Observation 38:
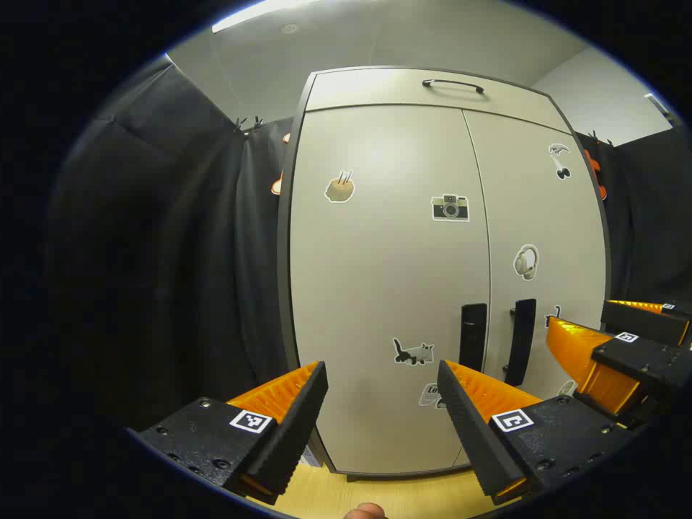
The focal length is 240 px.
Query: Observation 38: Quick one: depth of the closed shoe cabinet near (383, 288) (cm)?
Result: 26
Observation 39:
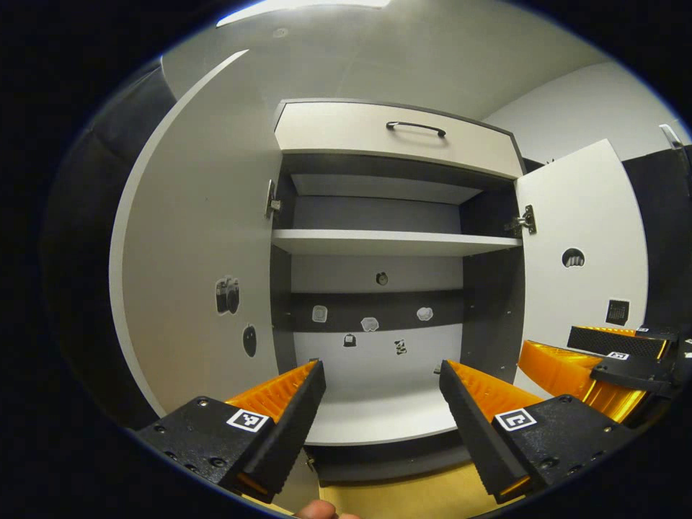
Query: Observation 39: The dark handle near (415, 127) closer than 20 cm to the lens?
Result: No.
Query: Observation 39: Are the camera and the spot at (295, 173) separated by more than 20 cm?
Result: Yes.
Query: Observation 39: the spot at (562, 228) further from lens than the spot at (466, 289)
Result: No.
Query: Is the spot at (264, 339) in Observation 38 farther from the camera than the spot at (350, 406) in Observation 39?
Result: Yes.
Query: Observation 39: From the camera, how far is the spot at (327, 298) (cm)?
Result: 54
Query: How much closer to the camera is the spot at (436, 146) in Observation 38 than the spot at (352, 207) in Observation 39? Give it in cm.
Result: 29
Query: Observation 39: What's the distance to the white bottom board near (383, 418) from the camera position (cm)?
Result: 41
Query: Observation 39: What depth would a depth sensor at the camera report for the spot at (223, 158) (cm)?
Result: 15
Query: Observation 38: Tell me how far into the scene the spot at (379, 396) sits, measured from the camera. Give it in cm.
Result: 26
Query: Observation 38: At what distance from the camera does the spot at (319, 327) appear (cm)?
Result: 27
